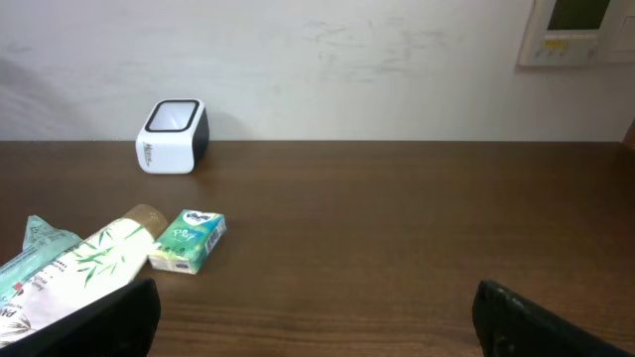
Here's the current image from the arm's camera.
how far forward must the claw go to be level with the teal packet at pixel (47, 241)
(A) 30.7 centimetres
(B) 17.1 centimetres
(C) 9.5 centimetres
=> B
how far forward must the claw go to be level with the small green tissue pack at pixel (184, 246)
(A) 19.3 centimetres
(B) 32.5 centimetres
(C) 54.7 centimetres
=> A
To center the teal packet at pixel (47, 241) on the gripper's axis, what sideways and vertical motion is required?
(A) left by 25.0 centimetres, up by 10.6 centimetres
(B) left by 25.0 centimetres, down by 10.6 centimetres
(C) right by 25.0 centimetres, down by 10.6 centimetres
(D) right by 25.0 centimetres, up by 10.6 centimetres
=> B
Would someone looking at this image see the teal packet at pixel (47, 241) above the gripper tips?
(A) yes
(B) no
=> A
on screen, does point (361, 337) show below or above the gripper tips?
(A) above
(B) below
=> B
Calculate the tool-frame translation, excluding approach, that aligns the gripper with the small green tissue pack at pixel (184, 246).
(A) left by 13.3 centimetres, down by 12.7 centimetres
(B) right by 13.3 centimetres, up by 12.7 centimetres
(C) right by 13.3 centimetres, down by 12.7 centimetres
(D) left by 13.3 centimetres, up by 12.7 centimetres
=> A
